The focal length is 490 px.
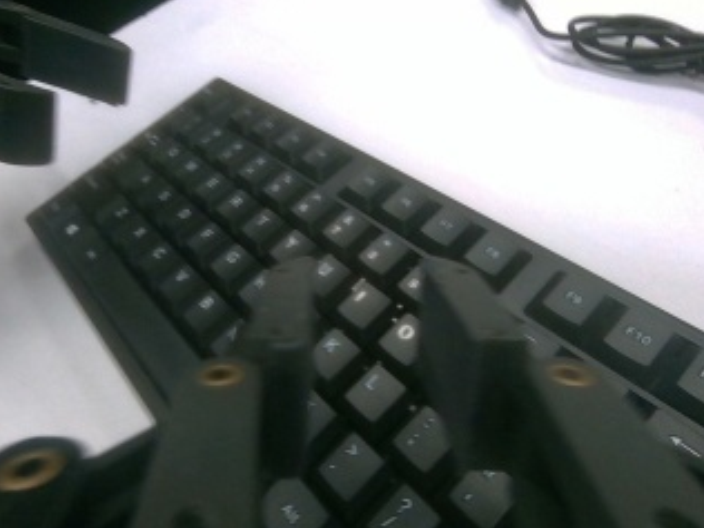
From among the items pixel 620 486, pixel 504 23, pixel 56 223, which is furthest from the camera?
pixel 504 23

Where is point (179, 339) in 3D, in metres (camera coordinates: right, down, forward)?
(-0.061, 0.027, 0.167)

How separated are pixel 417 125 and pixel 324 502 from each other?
17.8 centimetres

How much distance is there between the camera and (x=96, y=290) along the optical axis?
19.0 cm

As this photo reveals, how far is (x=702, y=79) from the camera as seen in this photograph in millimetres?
224

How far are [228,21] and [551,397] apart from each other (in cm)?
36.7

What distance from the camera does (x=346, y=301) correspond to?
160 mm

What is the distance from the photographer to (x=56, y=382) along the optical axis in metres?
0.188

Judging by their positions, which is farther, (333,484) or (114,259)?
(114,259)

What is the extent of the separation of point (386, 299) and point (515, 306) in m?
0.040

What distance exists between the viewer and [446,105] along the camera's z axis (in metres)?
0.247

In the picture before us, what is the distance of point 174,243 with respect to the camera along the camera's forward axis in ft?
0.659

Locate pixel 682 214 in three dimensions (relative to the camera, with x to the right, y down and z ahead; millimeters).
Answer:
(121, -18, 184)

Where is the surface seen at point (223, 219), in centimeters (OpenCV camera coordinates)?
(-5.3, -1.8, 19.8)

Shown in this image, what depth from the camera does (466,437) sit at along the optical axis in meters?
0.078

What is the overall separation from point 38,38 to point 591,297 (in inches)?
8.49

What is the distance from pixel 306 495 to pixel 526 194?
0.144m

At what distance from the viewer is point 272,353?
6.6 cm

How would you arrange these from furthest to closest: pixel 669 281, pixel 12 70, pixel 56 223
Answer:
1. pixel 56 223
2. pixel 12 70
3. pixel 669 281

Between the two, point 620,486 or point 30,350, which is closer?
point 620,486

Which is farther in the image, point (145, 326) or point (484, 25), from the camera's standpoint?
point (484, 25)

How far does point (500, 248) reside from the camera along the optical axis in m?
0.161
